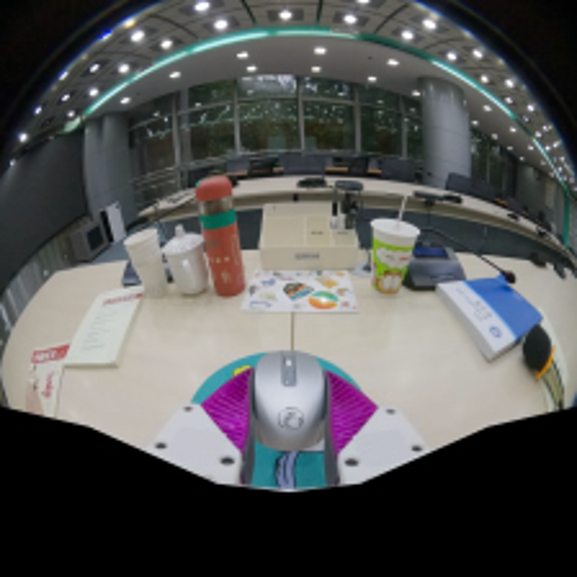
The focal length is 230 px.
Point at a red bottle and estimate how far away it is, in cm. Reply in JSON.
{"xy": [217, 215], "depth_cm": 35.4}
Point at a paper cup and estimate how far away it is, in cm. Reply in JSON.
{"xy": [392, 240], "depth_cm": 34.0}
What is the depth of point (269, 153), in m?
4.249
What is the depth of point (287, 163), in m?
2.314
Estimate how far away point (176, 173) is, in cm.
409.8
